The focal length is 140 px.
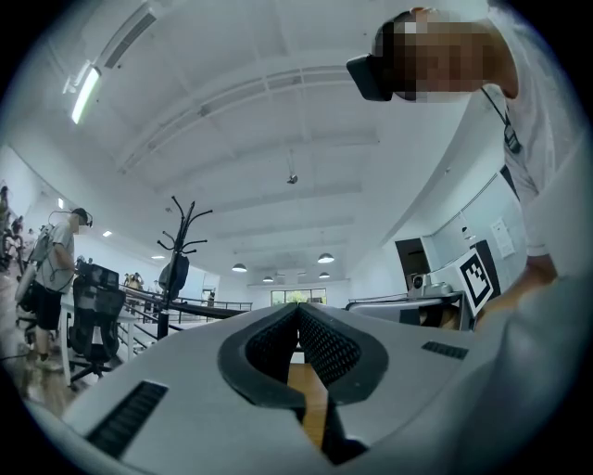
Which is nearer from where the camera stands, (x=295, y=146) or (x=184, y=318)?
(x=295, y=146)

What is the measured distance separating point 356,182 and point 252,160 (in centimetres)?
274.8

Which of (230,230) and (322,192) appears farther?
(230,230)

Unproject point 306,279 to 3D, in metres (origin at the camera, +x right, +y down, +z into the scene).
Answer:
(0.513, 2.168, 6.999)

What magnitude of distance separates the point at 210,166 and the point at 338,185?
332.6cm

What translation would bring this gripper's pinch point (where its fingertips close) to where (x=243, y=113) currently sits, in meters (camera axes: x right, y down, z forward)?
(-0.939, -2.233, 1.786)

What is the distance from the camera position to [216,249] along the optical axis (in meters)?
5.69

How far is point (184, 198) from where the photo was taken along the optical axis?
11.542 feet

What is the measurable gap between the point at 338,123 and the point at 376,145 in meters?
1.03

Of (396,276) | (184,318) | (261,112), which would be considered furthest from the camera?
(184,318)

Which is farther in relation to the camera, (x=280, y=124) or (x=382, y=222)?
(x=382, y=222)

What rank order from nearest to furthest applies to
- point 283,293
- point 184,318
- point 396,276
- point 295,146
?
point 295,146, point 396,276, point 184,318, point 283,293

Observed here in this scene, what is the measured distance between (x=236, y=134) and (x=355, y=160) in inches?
104.88

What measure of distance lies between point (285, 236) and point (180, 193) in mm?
4030

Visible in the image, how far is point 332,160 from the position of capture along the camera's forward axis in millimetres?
2970

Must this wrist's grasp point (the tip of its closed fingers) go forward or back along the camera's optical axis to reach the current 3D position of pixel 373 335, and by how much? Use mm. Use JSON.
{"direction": "back", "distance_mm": 50}

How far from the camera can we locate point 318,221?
16.800 ft

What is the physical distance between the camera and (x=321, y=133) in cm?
236.9

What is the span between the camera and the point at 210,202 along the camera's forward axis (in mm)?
3914

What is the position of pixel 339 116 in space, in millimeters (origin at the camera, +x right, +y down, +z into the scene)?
(797, -2229, 2039)

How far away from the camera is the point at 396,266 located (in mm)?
3330

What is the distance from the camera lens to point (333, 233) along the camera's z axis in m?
5.69

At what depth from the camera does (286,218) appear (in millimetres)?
4867

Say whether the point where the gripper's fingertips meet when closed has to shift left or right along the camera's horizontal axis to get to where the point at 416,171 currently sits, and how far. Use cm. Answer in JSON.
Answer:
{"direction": "right", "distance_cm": 191.3}

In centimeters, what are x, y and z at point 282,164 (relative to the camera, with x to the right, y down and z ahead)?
(-32.6, -168.9, 301.7)

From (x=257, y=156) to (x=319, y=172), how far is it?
1.52 m

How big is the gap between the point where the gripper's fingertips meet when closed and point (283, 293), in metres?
7.46
